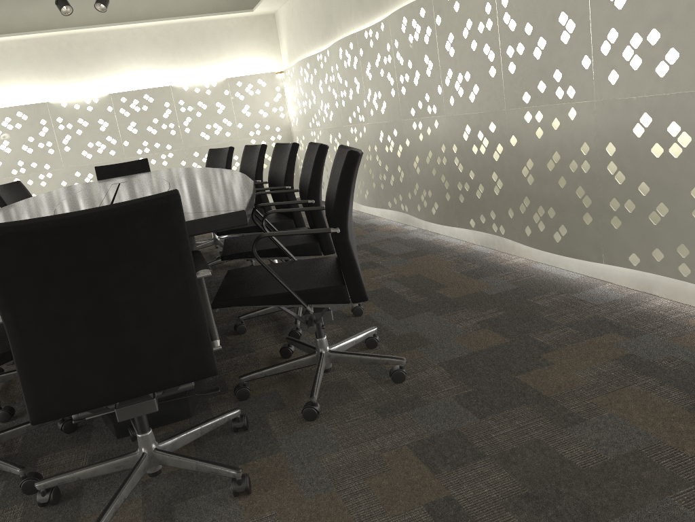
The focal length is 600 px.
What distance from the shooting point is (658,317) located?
6.97 feet

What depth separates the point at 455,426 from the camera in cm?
163

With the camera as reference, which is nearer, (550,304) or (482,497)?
(482,497)

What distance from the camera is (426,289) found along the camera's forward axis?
285 centimetres

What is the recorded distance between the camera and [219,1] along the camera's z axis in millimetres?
6372

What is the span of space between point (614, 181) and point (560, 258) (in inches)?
23.8

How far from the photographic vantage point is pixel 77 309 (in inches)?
50.9

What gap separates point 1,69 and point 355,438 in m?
5.86

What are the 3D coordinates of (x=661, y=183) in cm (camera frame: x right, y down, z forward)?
(109, -27, 209)

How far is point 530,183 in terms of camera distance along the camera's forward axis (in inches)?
115

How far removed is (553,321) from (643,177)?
1.99ft

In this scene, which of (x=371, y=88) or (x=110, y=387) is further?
(x=371, y=88)

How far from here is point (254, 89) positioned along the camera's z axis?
6499mm

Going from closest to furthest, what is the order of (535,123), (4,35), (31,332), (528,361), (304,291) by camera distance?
(31,332)
(304,291)
(528,361)
(535,123)
(4,35)

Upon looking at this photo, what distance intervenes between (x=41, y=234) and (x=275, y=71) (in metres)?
5.87

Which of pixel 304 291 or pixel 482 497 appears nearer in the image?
pixel 482 497

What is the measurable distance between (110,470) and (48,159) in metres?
5.26

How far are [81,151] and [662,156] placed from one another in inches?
218

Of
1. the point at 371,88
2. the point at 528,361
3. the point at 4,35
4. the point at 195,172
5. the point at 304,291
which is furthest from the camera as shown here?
the point at 4,35

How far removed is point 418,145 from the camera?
12.6 ft

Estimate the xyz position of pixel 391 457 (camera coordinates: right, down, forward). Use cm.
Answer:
(11, 50, 153)

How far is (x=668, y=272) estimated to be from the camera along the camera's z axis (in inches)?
85.7

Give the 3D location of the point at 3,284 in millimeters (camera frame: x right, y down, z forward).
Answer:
(-709, 48, 1239)
